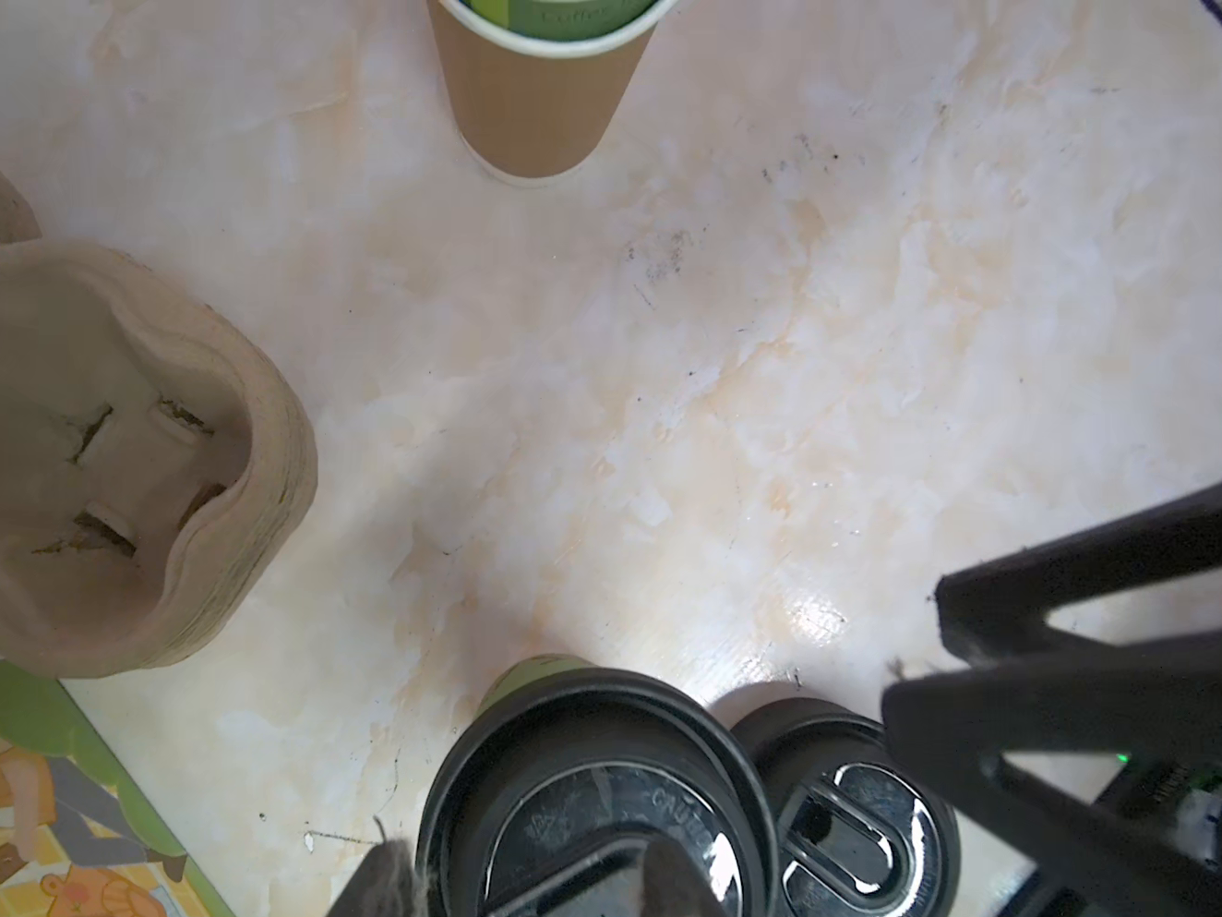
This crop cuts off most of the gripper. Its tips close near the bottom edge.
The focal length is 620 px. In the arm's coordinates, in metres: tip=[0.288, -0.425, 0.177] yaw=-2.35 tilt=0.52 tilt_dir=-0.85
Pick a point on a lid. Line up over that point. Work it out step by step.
Lid: pixel (545, 893)
Spot straight below the gripper: (506, 782)
Gap right in the picture: about 0.008 m
Gap up in the picture: about -0.022 m
Picture right, in the arm's axes = (cos(yaw), sin(yaw)) = (cos(-2.35), sin(-2.35)) = (-0.703, -0.711)
Picture up, in the arm's axes = (-sin(yaw), cos(yaw)) = (0.711, -0.703)
Move = gap right * picture right + gap up * picture up = 0.008 * (-0.703, -0.711) + (-0.022) * (0.711, -0.703) = (-0.021, 0.010) m
Goal = tip + move = (0.288, -0.425) + (-0.021, 0.010) = (0.267, -0.415) m
Distance to move = sqrt((-0.021)^2 + 0.010^2) = 0.023 m
Lined up to begin with (within 0.02 m)? 0.023 >= 0.02, so no
